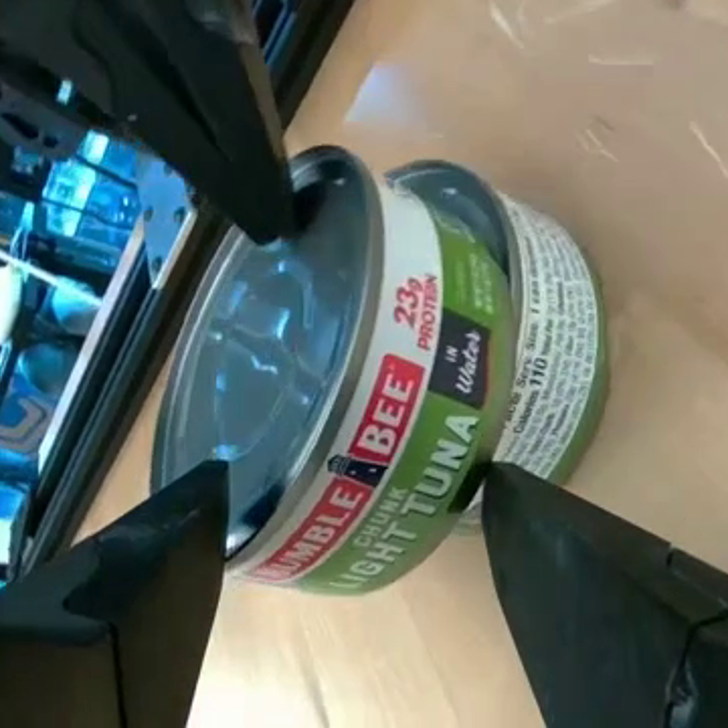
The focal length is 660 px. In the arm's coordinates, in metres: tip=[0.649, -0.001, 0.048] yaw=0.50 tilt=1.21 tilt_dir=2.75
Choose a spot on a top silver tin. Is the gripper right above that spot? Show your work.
Top silver tin: pixel (356, 365)
Where the gripper would land: (363, 485)
Error right in the image ≈ 0.014 m
Error up in the image ≈ 0.014 m
Image right, in the arm's axes = (cos(yaw), sin(yaw)) = (cos(0.50), sin(0.50)) = (0.878, 0.479)
Image up, in the arm's axes = (-sin(yaw), cos(yaw)) = (-0.479, 0.878)
Move = error right × image right + error up × image up = 0.014 × (0.878, 0.479) + 0.014 × (-0.479, 0.878) = (0.006, 0.019) m
Goal = tip + move = (0.649, -0.001) + (0.006, 0.019) = (0.655, 0.018) m
Distance to move = √(0.006² + 0.019²) = 0.01992 m
Lined up (within 0.02 m)? 0.01992 < 0.02, so yes
